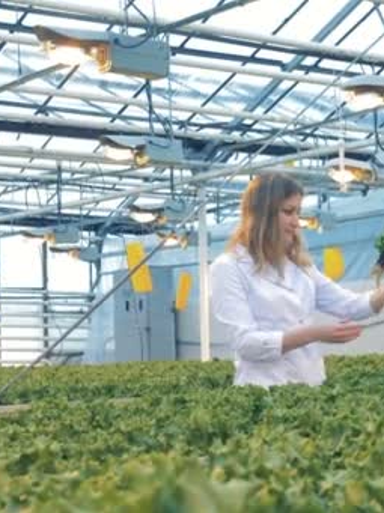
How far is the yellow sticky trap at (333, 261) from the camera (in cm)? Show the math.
Opposite edges: (334, 246), (335, 280)
Actual size: about 37.9 cm
Apparent size = sqrt((335 - 334)^2 + (280 - 246)^2) = 34 px
Focal length: about 1180 px
Depth = focal length * actual size / apparent size = 1180 * 37.9 / 34 = 1315.4 cm
